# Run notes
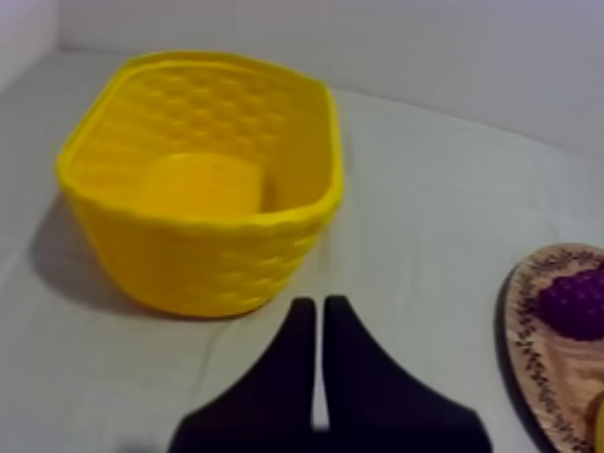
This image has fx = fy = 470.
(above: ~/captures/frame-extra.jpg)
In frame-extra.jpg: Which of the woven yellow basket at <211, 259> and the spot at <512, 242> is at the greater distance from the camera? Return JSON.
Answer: {"value": "spot at <512, 242>"}
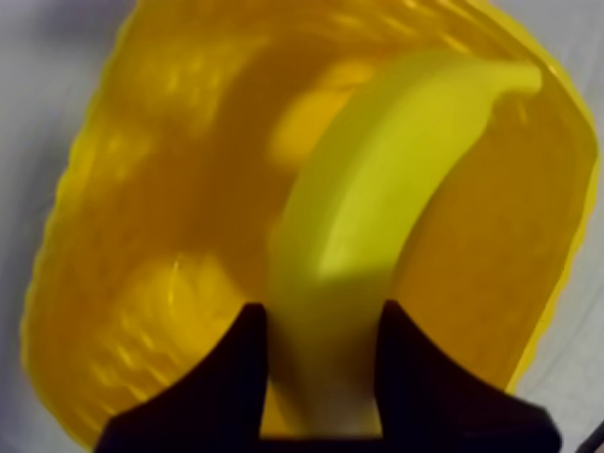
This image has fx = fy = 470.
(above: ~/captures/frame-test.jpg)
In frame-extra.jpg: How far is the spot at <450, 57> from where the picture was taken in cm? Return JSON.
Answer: {"value_cm": 62.4}
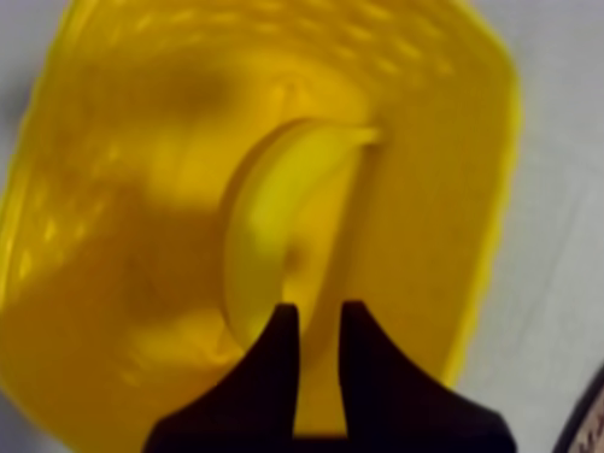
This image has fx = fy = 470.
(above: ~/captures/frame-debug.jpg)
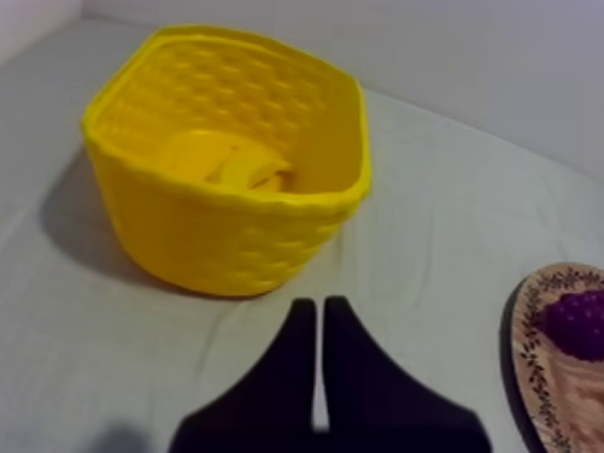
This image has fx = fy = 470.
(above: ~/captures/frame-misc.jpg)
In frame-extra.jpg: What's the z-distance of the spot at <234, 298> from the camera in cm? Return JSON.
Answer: {"value_cm": 32.5}
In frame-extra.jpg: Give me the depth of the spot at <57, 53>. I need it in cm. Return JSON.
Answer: {"value_cm": 67.1}
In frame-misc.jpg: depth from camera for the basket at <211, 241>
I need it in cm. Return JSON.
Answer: {"value_cm": 28.5}
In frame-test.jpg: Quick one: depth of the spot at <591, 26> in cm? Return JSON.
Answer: {"value_cm": 26.5}
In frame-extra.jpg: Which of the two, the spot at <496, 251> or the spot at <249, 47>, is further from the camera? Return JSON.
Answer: {"value": "spot at <249, 47>"}
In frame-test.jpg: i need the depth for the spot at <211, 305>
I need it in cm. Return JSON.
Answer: {"value_cm": 26.6}
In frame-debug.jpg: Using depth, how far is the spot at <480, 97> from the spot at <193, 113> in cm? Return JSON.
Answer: {"value_cm": 15.6}
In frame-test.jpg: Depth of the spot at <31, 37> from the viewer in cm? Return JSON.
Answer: {"value_cm": 26.4}
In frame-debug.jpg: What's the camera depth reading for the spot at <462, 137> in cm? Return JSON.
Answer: {"value_cm": 19.5}
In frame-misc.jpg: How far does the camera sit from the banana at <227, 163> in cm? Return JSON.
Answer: {"value_cm": 43.7}
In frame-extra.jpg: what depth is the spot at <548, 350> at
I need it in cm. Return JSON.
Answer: {"value_cm": 37.1}
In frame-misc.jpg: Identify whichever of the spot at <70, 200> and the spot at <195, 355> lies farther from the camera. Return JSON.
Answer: {"value": "spot at <70, 200>"}
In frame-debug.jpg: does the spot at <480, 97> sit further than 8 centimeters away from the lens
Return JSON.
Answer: {"value": true}
